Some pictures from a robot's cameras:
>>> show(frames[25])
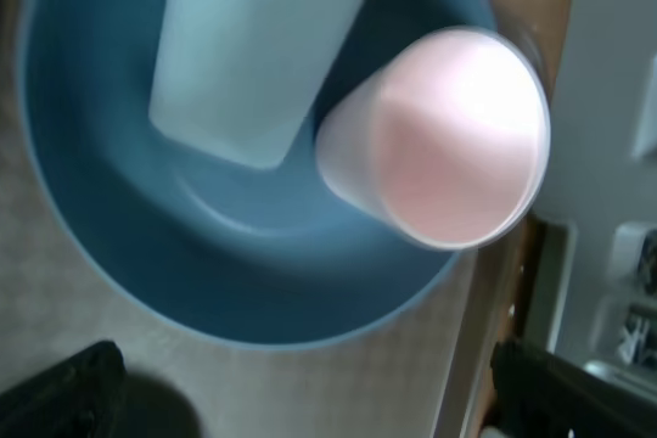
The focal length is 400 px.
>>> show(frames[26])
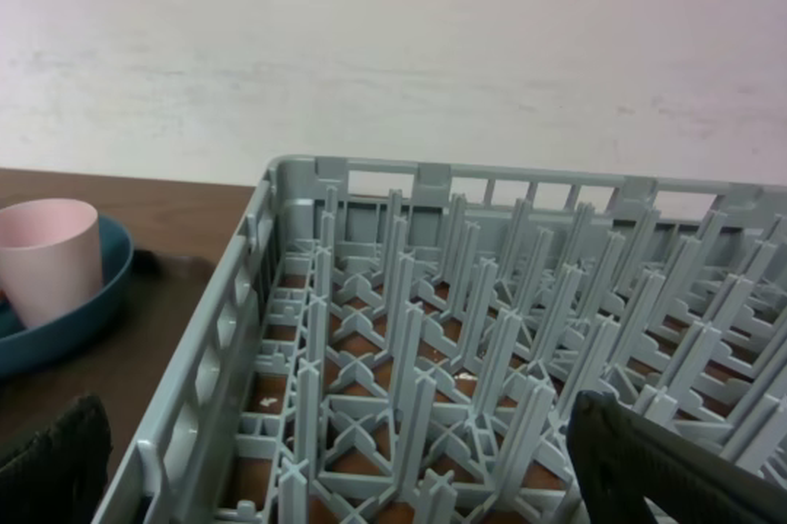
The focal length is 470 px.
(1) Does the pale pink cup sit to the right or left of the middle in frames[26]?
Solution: left
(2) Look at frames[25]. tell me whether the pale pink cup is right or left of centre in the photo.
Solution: right
